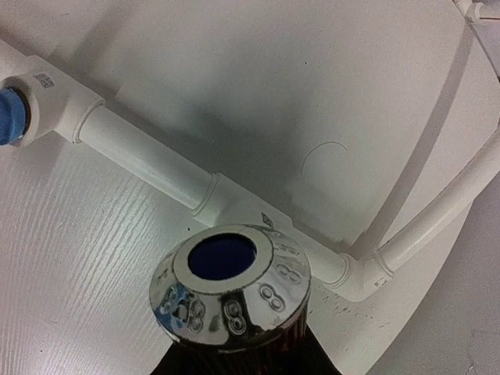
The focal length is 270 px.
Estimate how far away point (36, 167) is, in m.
0.153
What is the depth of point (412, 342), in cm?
27.8
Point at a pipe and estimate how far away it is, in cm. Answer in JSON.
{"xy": [112, 136], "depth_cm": 14.2}
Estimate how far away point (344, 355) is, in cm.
26.2
